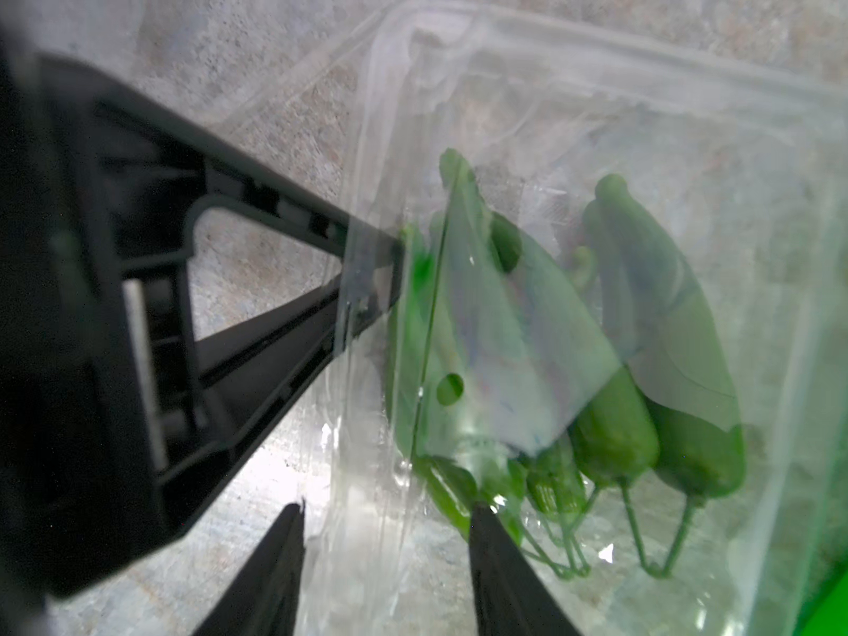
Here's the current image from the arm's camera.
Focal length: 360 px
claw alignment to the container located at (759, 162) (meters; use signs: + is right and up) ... (0.160, 0.075)
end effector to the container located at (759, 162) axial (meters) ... 0.110
